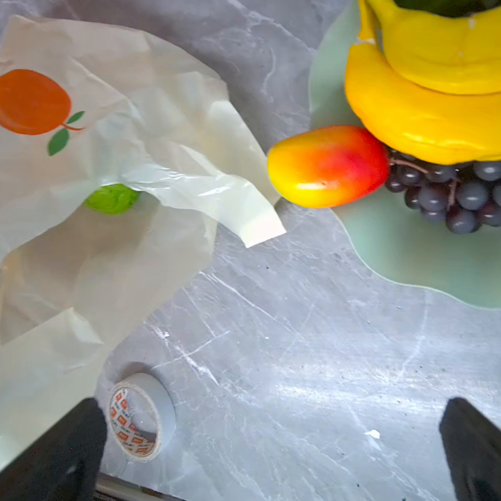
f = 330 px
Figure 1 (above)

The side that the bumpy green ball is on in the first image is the left.
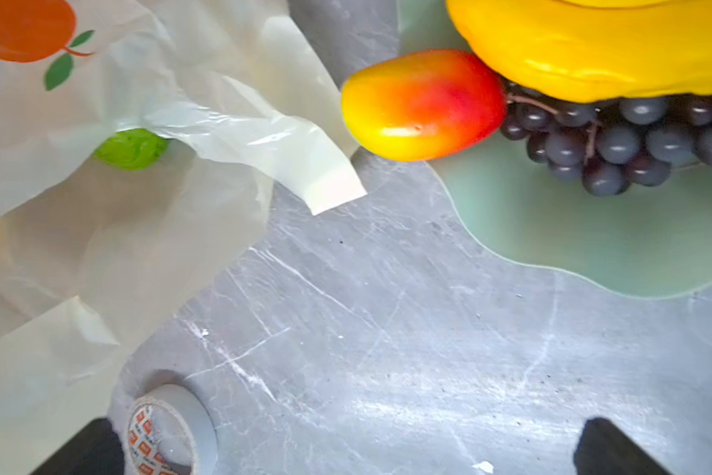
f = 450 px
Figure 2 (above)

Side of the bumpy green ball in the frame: left.
